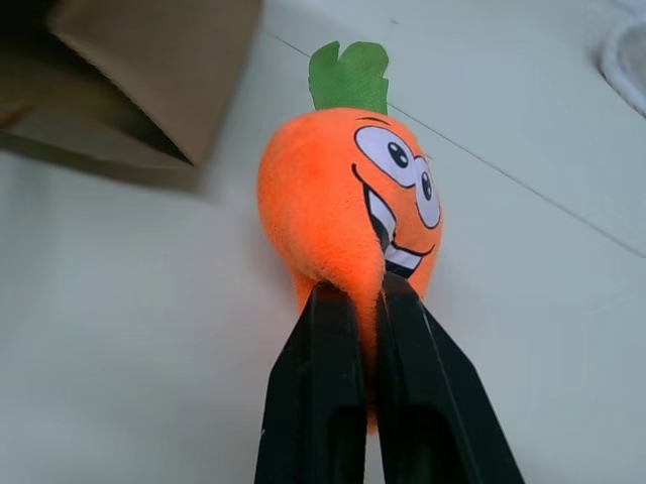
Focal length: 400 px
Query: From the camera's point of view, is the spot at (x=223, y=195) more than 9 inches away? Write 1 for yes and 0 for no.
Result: 0
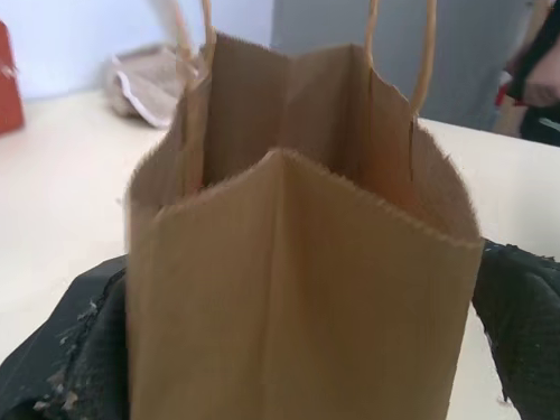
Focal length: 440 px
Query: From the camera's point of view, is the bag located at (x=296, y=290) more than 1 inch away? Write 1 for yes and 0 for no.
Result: 1
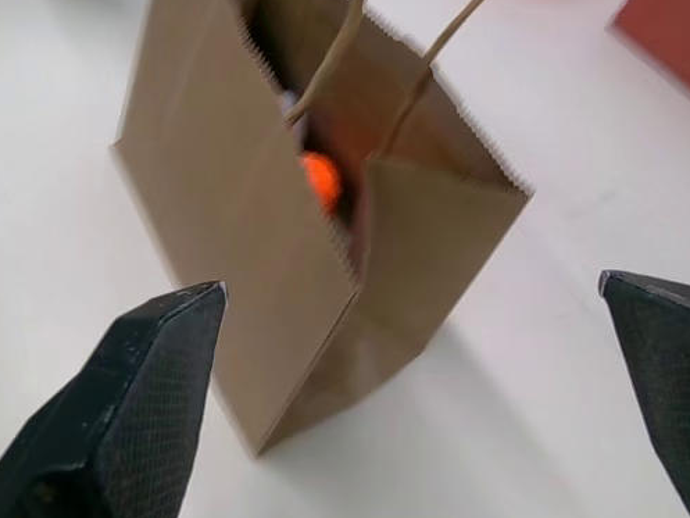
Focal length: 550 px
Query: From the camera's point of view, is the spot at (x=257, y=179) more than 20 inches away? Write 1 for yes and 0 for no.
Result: 0
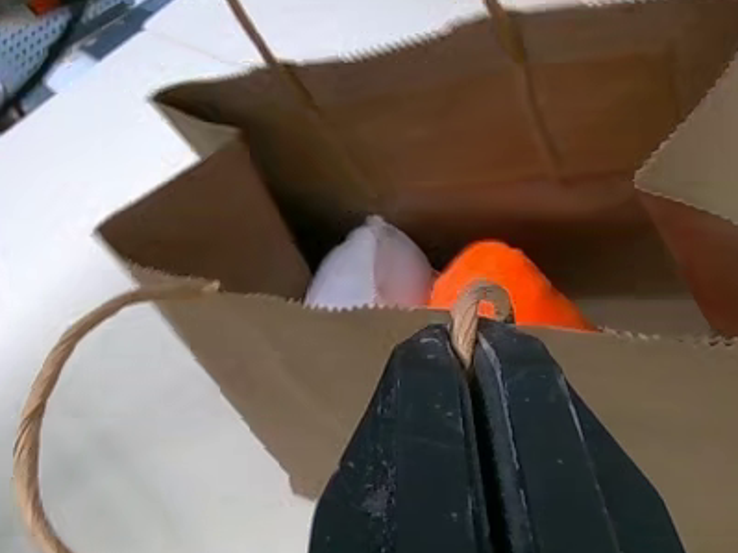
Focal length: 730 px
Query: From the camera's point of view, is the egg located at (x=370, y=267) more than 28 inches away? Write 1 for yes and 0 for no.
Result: 0
